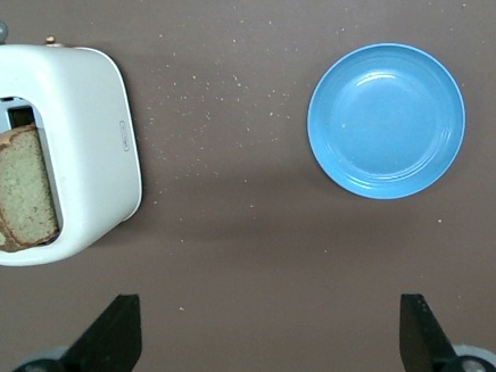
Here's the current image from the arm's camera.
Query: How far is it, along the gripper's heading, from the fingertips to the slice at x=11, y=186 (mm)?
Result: 220mm.
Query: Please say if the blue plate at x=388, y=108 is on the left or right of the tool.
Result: Right.
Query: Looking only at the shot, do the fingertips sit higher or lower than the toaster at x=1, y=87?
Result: Lower.
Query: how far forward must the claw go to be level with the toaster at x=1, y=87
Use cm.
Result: 25.9cm.
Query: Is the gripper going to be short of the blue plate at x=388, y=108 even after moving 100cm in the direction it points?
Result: No.
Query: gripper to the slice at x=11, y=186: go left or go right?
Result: Left.
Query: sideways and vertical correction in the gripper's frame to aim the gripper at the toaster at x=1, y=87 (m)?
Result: Left 0.274m, up 0.087m.
